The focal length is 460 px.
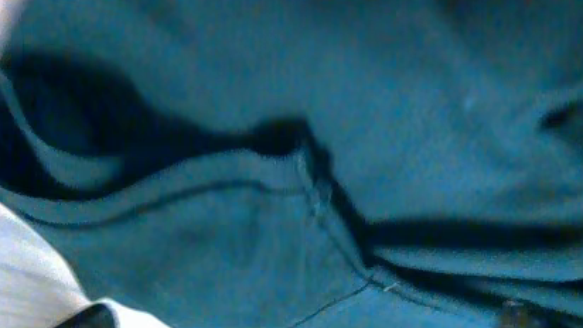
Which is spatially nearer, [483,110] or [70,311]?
[483,110]

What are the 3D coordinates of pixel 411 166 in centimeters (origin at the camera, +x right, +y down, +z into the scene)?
(4.8, 0.1, 18.2)

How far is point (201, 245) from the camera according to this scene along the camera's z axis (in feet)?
0.582

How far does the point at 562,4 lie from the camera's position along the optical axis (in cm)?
16.0

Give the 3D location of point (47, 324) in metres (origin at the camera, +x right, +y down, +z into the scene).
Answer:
(-0.113, 0.074, 0.215)

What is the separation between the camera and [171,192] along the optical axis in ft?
0.546

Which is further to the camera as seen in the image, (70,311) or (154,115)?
(70,311)

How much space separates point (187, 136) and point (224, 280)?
0.192 feet

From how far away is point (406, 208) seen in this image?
0.189 metres

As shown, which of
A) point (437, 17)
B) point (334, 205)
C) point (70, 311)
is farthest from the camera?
point (70, 311)

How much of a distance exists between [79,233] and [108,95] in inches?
2.04

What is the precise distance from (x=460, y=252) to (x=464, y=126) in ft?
0.169

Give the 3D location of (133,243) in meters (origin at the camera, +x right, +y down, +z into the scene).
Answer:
(-0.057, 0.029, 0.169)

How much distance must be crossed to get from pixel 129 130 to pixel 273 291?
0.085 metres

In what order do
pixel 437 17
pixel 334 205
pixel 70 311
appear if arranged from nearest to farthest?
1. pixel 437 17
2. pixel 334 205
3. pixel 70 311

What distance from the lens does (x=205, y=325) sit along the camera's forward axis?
0.623 ft

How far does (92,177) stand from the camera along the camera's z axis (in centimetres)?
15.1

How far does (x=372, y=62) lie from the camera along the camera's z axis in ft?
0.549

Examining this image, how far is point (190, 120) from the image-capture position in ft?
0.582

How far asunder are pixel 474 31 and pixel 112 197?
0.138 m

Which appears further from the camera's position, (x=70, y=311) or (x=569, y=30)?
(x=70, y=311)

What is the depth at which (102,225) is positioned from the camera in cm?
15.9

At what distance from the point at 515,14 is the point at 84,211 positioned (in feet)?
0.535
